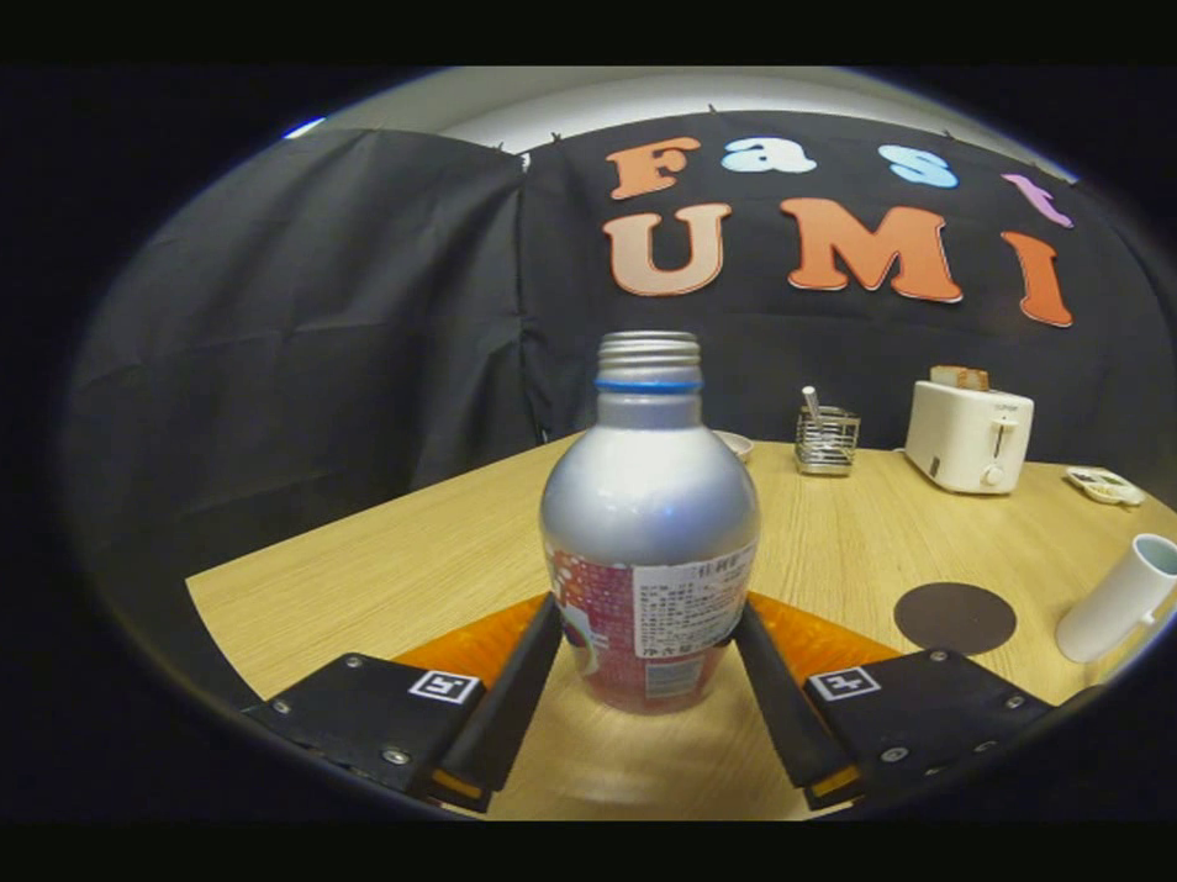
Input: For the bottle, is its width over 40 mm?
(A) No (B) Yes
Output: (B) Yes
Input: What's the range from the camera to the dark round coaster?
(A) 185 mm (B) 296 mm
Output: (A) 185 mm
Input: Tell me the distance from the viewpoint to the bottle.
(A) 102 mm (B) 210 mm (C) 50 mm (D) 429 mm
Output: (A) 102 mm
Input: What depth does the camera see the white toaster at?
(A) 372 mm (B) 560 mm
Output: (A) 372 mm
